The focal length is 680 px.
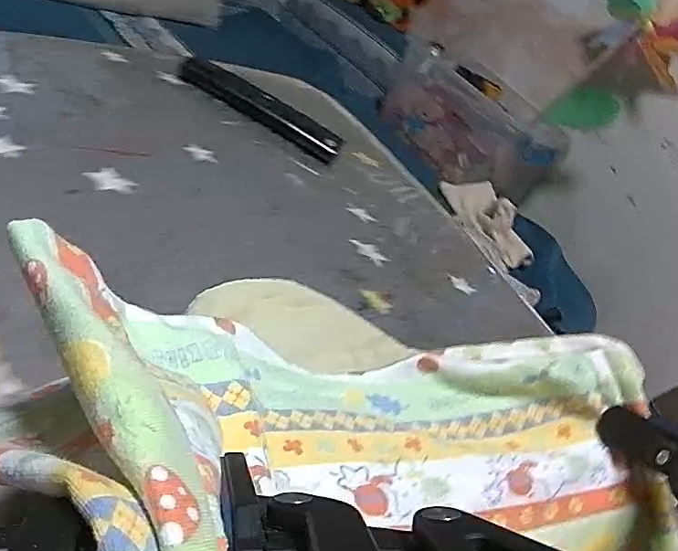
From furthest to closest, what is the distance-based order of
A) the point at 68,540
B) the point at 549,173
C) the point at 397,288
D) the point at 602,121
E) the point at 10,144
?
the point at 549,173 > the point at 602,121 > the point at 397,288 > the point at 10,144 > the point at 68,540

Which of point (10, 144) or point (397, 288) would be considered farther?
point (397, 288)

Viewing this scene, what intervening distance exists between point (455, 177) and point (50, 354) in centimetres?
141.6

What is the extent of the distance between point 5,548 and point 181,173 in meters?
0.400

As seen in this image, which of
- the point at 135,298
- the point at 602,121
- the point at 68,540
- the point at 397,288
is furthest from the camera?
the point at 602,121

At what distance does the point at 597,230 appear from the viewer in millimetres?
1628

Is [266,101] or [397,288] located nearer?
[397,288]

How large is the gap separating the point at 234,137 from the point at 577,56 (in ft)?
4.547

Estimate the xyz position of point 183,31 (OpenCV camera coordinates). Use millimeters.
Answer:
(-393, -654, 1697)

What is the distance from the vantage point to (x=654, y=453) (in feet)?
0.827

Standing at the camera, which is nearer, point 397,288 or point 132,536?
point 132,536

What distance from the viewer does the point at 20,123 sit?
0.405m

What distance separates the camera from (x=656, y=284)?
4.979ft

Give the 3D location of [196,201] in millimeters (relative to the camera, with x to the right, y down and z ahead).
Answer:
(-93, -49, 439)

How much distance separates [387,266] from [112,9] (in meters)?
1.417

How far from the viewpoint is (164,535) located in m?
0.102

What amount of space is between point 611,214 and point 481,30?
2.116 ft

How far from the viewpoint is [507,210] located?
4.503 ft

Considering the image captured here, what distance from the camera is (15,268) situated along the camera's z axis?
1.006ft

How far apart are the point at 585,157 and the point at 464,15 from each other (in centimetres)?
56.7

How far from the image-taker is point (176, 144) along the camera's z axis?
19.13 inches

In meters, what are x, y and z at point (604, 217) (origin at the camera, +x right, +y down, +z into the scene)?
(0.672, -0.145, 1.613)

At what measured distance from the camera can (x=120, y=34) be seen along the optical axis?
1496 mm
